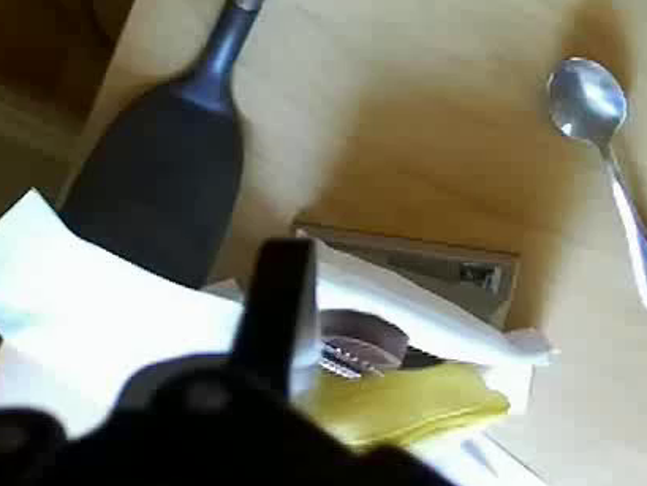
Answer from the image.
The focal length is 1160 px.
Estimate the distance between the camera and the spoon. [centimetres] Digits only. It may not be in the frame, in which case answer N/A.
=> 63.2
Estimate the distance between the camera and the spatula. [centimetres] Digits only. It may not be in the frame, in which case answer N/A.
=> 66.1
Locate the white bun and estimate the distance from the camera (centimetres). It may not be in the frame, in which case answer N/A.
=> N/A
